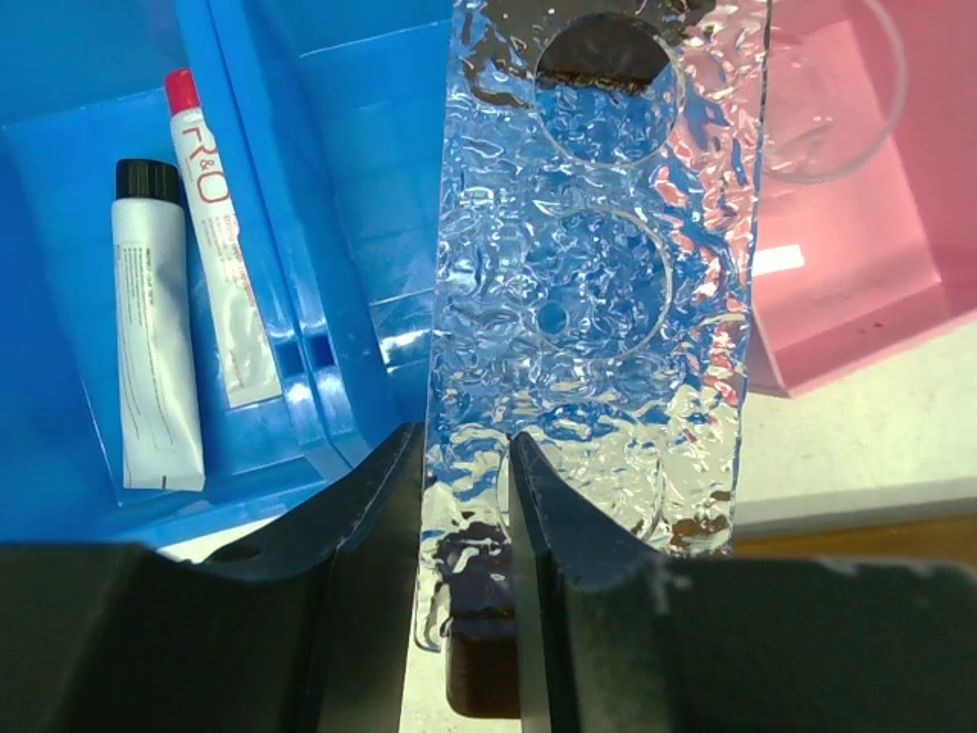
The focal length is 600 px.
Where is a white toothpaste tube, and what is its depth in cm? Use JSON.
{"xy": [249, 373], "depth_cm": 30.2}
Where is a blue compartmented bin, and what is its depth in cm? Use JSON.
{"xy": [324, 107], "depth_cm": 31.2}
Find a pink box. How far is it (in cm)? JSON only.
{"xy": [866, 248], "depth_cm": 33.3}
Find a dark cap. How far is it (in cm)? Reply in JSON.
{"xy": [141, 179], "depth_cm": 27.9}
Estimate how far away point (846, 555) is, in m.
0.312
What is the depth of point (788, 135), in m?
0.327
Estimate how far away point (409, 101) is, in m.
0.316
